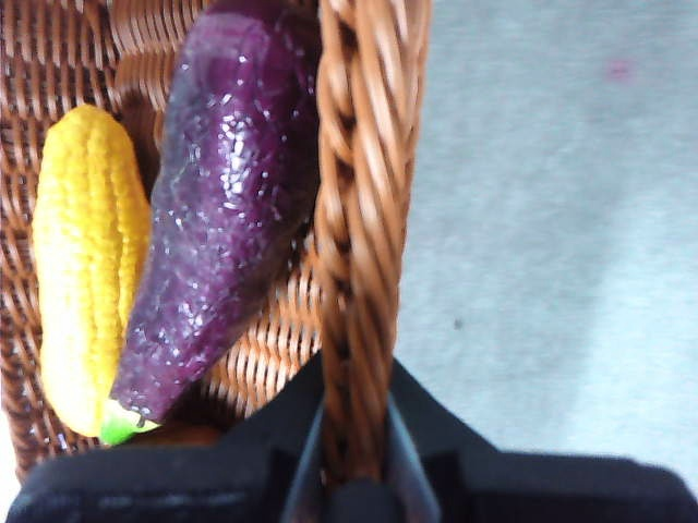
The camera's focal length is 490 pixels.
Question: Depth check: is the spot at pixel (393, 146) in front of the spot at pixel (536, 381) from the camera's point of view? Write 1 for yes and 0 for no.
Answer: 1

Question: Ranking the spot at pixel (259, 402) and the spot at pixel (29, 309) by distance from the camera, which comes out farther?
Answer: My answer is the spot at pixel (29, 309).

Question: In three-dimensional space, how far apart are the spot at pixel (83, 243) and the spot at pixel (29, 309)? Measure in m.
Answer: I'd say 0.062 metres.

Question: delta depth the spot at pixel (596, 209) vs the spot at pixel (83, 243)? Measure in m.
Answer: By about 0.054 metres.

